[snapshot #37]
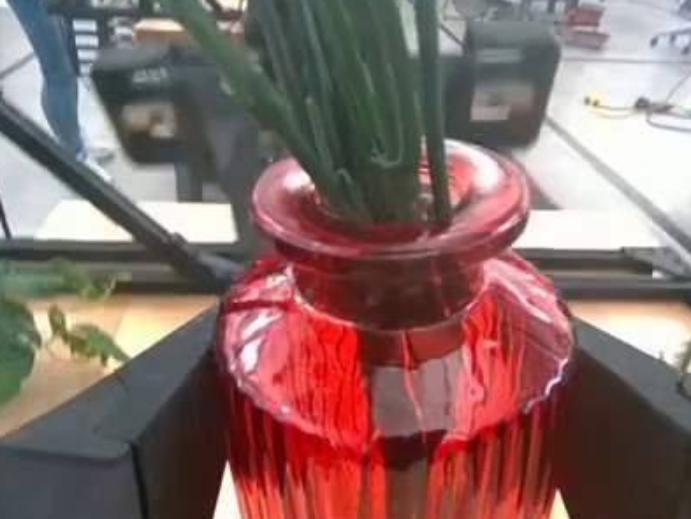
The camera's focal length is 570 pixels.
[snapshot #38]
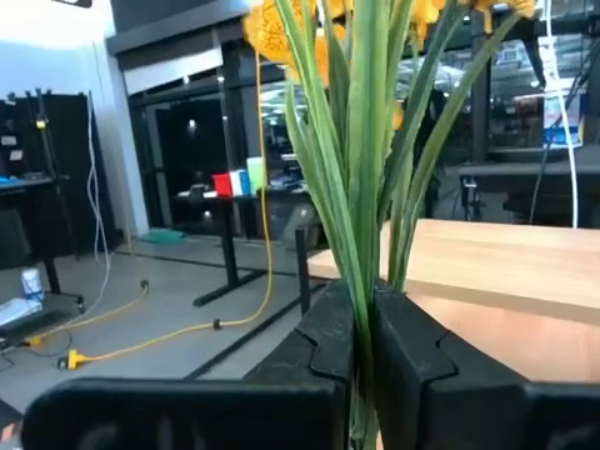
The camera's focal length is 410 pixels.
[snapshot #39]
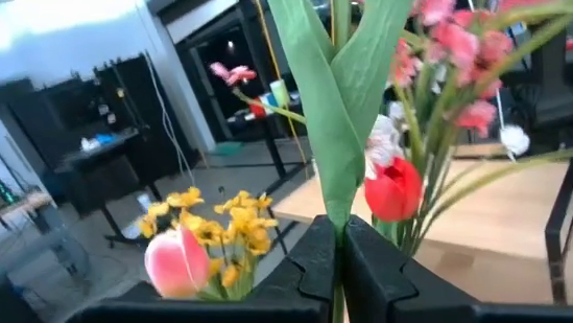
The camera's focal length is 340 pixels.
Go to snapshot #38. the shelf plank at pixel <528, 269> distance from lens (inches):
12.1
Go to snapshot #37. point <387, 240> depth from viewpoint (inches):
2.7
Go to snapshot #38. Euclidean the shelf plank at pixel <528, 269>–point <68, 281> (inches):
155.6
